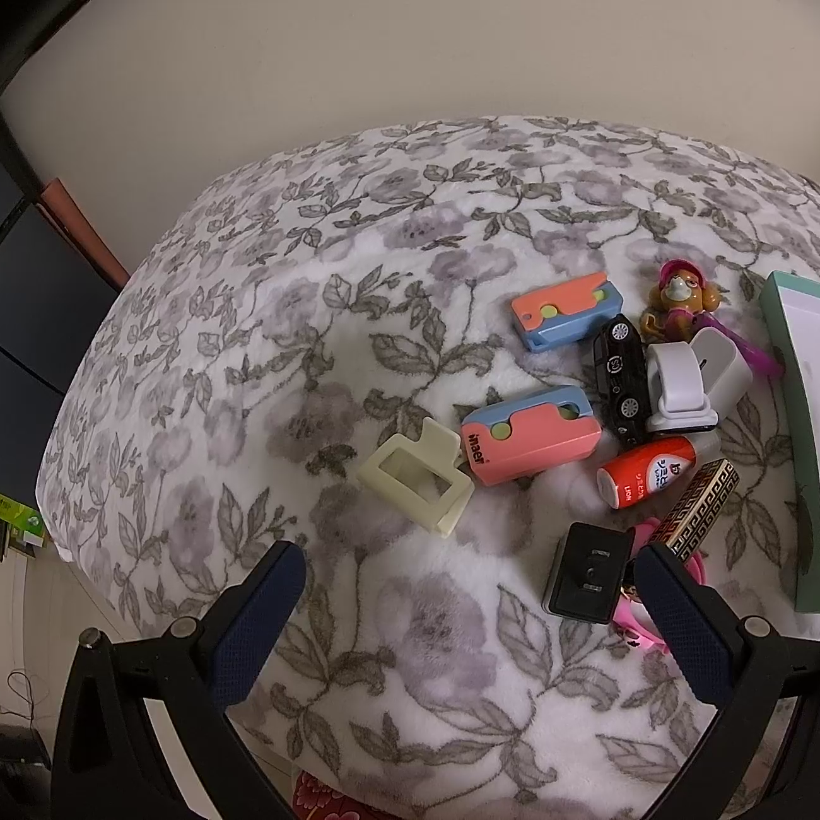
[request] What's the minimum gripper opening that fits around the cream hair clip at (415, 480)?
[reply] Around 5.4 cm, I'd say.
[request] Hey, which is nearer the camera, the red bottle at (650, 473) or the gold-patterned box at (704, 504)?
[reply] The gold-patterned box, it seems.
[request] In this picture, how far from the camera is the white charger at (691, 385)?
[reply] The white charger at (691, 385) sits about 14.7 cm away.
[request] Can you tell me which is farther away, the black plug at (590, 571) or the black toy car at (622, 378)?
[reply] The black toy car sits farther back.
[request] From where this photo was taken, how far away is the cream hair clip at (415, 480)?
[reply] Somewhere near 20.1 cm.
